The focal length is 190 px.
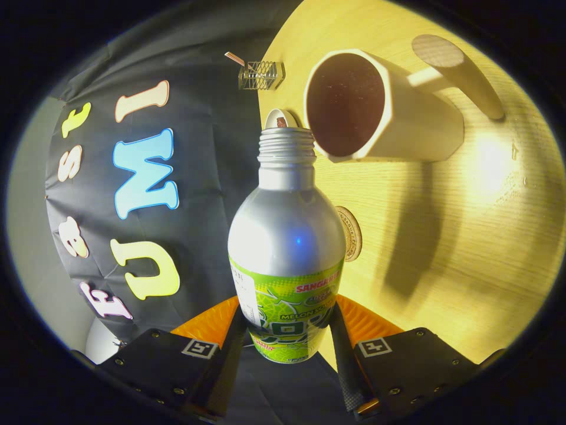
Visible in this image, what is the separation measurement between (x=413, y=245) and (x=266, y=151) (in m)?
0.20

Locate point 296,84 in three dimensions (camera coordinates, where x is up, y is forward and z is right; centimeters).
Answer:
(33.7, 34.8, 2.7)

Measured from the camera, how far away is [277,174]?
3.35 inches

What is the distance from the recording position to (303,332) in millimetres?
96

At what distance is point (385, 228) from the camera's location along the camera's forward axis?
0.22m

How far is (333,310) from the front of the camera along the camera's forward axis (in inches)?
4.47

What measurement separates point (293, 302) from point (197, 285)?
74.3cm

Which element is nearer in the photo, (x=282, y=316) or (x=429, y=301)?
(x=282, y=316)

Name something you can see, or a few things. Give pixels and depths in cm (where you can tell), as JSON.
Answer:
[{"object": "long handle", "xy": [457, 74]}, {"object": "wooden table", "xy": [483, 248]}, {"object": "black cloth wall", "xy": [188, 118], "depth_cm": 61.4}, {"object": "white cup", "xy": [377, 106]}, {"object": "round cork coaster", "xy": [349, 233]}, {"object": "silver bottle", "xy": [286, 236], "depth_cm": 7.9}]

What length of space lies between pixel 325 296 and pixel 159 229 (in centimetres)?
72.7

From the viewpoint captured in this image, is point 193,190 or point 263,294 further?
point 193,190

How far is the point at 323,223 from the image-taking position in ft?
0.28

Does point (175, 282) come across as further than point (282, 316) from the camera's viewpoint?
Yes

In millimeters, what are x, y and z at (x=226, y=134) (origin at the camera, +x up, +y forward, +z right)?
(342, 660, -215)

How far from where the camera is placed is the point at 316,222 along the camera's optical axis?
8.3 cm

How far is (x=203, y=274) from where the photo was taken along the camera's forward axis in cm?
67.9

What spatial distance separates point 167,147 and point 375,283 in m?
0.80

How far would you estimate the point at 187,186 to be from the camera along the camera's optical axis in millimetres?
643
